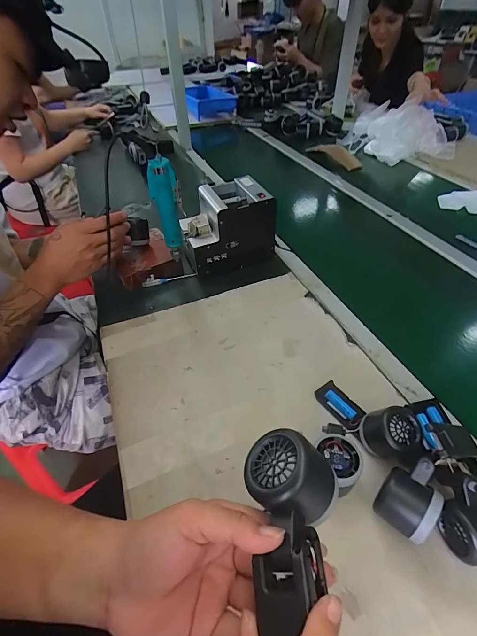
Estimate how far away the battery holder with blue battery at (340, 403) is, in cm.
47.3
